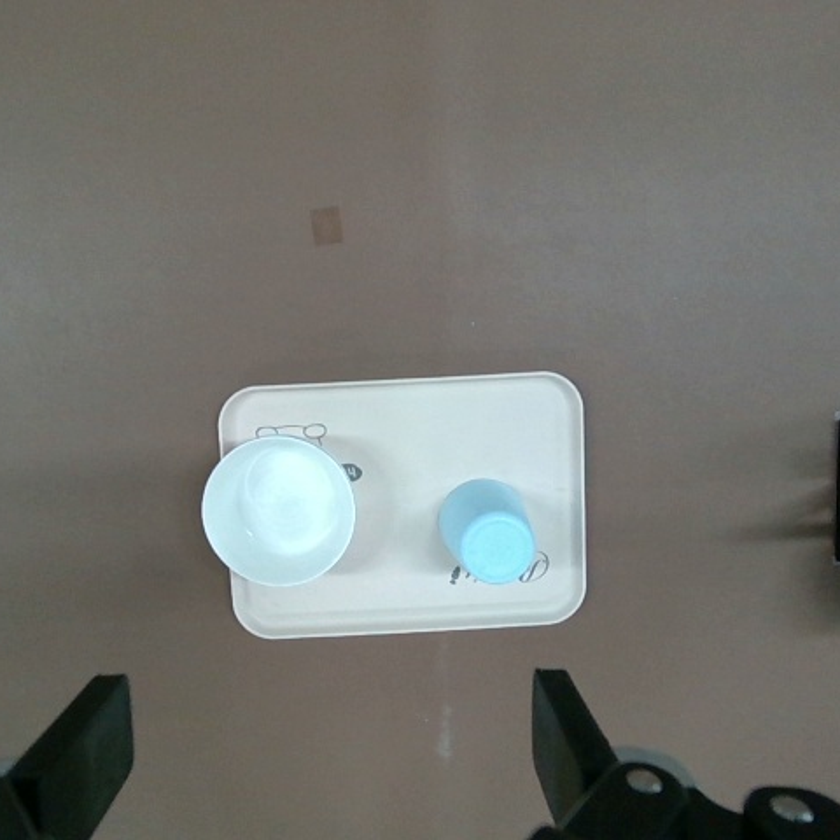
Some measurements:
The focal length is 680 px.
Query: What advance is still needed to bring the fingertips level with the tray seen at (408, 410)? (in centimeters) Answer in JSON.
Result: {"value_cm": 41.4}
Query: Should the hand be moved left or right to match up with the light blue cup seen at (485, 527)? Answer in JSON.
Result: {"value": "right"}
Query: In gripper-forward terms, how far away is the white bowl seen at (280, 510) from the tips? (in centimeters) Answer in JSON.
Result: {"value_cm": 40.1}
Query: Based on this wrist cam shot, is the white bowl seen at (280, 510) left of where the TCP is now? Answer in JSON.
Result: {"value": true}
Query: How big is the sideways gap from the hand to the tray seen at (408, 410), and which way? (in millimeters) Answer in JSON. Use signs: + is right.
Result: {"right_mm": 35}
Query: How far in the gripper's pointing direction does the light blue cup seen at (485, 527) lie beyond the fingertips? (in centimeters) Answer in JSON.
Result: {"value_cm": 32.9}
